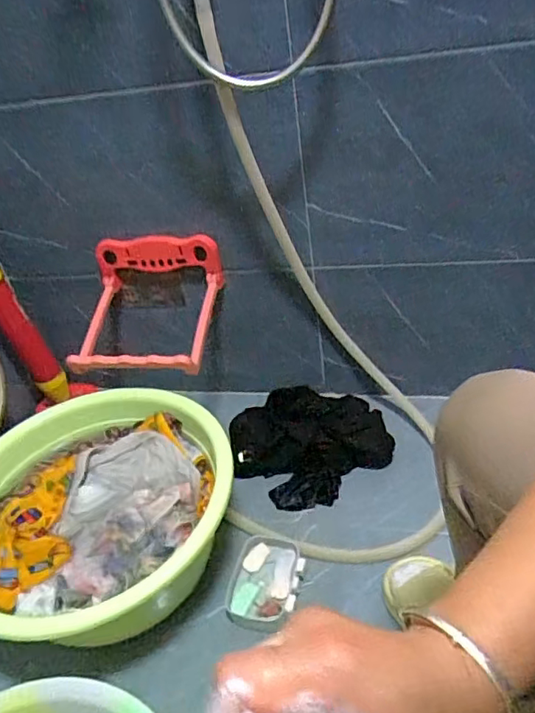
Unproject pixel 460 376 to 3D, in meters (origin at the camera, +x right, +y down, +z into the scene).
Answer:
(0.362, 0.037, 1.035)

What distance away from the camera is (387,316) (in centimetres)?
99.9

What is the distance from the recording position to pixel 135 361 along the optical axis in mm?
855

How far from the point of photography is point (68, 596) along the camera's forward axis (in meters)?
0.643

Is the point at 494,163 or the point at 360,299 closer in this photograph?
the point at 494,163

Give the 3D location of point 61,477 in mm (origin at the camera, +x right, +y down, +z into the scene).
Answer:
(-312, 184, 835)

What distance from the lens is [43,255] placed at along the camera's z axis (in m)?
1.023

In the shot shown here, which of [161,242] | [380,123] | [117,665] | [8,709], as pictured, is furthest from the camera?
[161,242]

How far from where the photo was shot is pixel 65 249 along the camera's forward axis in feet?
3.346

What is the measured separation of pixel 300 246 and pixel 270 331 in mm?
209

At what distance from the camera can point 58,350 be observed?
1.124 metres

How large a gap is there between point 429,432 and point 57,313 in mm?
759

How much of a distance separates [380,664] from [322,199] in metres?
0.752

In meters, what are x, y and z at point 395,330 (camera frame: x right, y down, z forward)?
(0.235, -0.048, 1.012)

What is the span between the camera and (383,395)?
3.562 feet

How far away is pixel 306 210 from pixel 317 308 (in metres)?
0.207

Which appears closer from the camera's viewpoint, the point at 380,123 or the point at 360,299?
the point at 380,123

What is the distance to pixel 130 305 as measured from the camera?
1064 millimetres

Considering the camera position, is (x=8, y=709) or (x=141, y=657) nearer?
(x=8, y=709)

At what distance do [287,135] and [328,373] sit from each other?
0.461 m

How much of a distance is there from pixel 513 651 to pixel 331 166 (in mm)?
733

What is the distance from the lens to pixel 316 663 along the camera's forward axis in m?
0.219

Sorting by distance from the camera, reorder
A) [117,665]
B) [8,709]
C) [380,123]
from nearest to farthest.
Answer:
[8,709] → [117,665] → [380,123]
